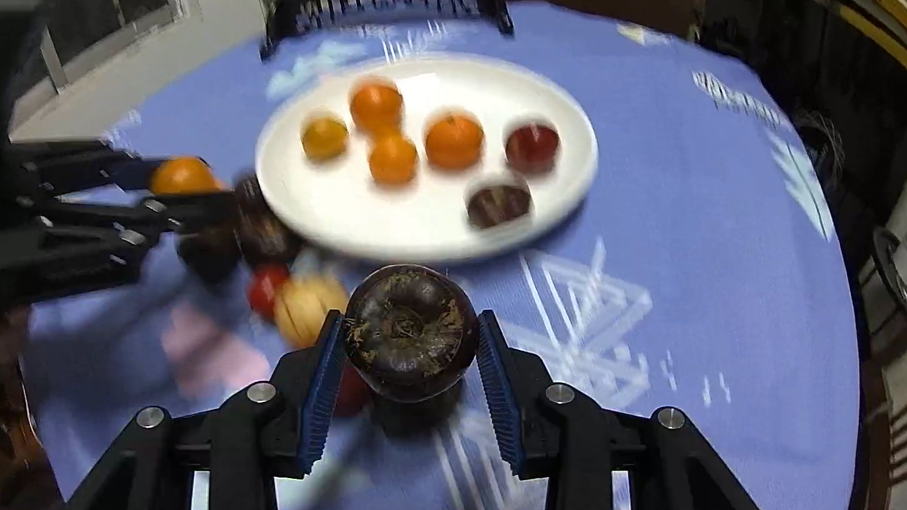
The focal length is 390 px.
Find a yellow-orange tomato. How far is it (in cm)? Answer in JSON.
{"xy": [394, 157], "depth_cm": 25.4}
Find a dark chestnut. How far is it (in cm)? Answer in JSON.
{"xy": [411, 340], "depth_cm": 10.6}
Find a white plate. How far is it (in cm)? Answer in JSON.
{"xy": [335, 205], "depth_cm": 26.5}
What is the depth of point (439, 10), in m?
0.558
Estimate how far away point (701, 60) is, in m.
0.433
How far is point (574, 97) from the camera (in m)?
0.358
